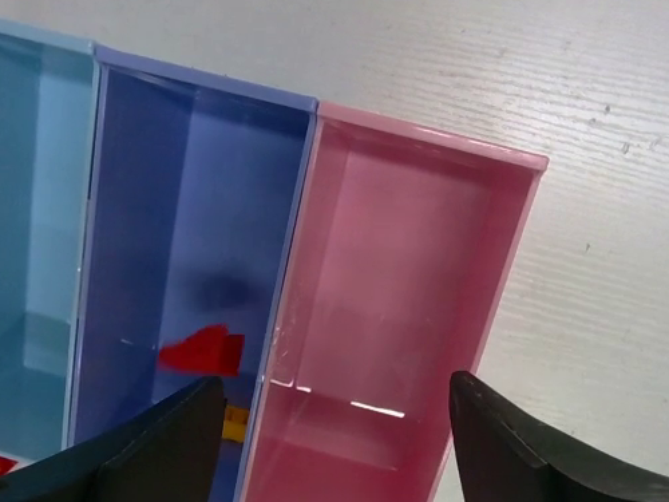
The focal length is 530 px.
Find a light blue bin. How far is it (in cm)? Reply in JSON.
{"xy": [8, 87], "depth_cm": 22.6}
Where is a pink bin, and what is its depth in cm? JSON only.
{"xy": [412, 214], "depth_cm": 24.0}
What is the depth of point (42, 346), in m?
0.279
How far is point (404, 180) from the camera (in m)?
0.236
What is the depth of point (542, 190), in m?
0.233
